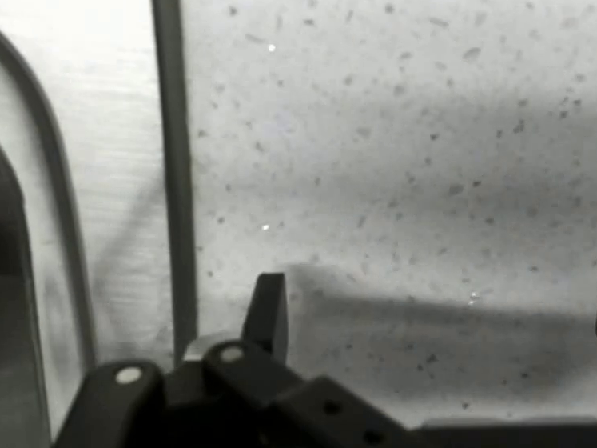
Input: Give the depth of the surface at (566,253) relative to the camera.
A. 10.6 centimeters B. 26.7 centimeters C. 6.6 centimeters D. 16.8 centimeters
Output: D
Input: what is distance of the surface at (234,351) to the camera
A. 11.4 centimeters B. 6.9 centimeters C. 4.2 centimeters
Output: A
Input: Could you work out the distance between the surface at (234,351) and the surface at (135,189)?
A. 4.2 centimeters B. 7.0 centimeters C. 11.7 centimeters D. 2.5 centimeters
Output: B
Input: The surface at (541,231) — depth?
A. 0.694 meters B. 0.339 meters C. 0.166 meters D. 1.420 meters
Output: C
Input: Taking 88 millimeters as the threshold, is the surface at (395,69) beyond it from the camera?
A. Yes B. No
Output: A
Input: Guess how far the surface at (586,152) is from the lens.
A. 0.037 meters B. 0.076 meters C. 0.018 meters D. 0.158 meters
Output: D
